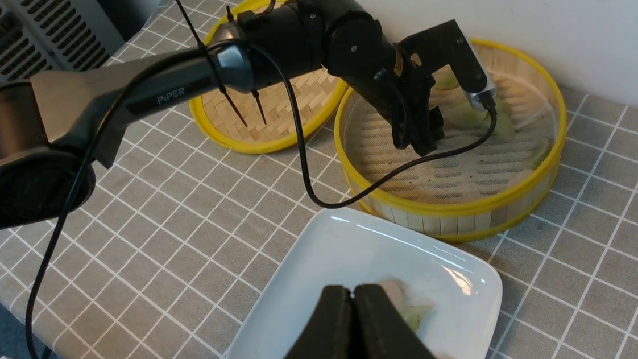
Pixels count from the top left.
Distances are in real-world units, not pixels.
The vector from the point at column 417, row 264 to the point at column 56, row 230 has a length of 35.8 cm.
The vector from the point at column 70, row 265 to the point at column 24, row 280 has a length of 6.5 cm.
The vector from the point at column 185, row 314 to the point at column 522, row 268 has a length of 38.6 cm.
